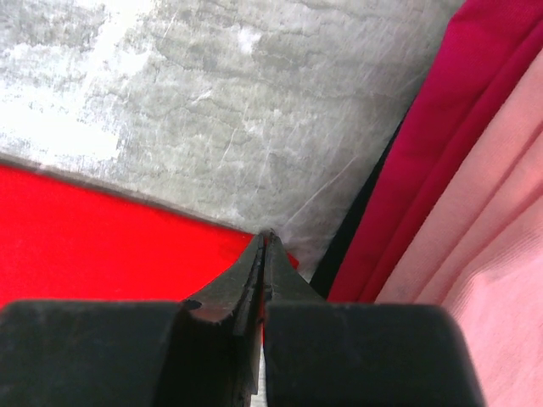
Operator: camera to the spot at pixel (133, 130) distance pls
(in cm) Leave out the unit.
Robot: 12.3
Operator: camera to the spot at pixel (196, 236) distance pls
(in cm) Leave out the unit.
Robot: 14.5
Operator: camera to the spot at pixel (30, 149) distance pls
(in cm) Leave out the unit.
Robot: 12.2
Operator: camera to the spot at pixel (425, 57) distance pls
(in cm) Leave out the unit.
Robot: 12.1
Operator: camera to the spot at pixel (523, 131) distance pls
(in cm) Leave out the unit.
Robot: 8.5
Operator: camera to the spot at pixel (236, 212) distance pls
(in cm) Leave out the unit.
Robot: 14.3
